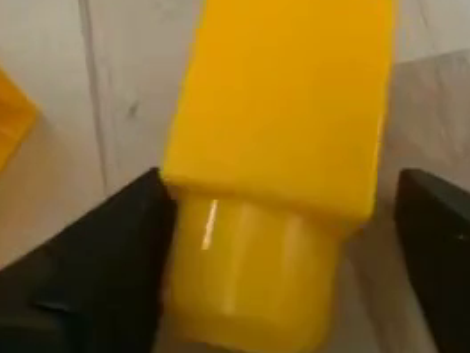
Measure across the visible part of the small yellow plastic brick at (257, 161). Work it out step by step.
Real span ~ 3.1 cm
Edge pixels: (166, 147), (375, 180)
Span in pixels = sqrt((375 - 166)**2 + (180 - 147)**2) = 212 px
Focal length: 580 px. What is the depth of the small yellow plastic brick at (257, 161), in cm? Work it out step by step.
Distance from the camera = focal length * real span / span in pixels = 580 * 3.1 / 212 = 8.5 cm
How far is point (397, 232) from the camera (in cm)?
10.7
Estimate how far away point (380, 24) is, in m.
0.092
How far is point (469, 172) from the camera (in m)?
0.117
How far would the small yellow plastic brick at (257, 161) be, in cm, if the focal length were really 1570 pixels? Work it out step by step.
Distance from the camera = focal length * real span / span in pixels = 1570 * 3.1 / 212 = 23.0 cm
